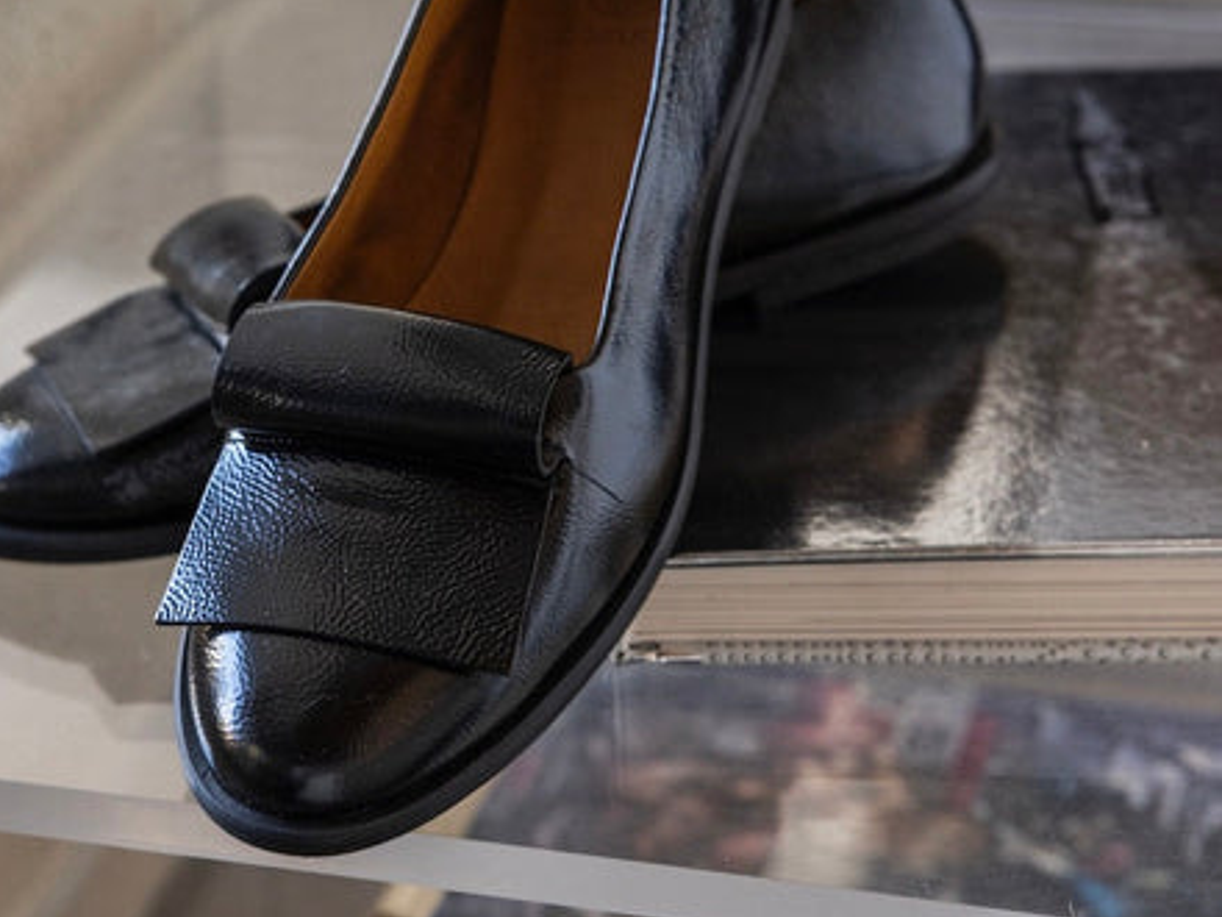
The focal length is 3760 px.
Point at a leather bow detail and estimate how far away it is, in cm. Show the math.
Location: (373, 484)
Endpoints: (156, 618), (567, 365)
Apparent size = √((567 − 156)² + (618 − 365)²) = 483 px
Real size ≈ 8.9 cm
Distance from the camera = focal length × real size ÷ apparent size = 3760 × 8.9 ÷ 483 = 69.3 cm
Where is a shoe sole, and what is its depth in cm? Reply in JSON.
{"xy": [576, 654], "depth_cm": 69.8}
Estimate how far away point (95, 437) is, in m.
0.771
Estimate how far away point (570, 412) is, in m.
0.707
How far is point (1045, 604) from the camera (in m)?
0.733
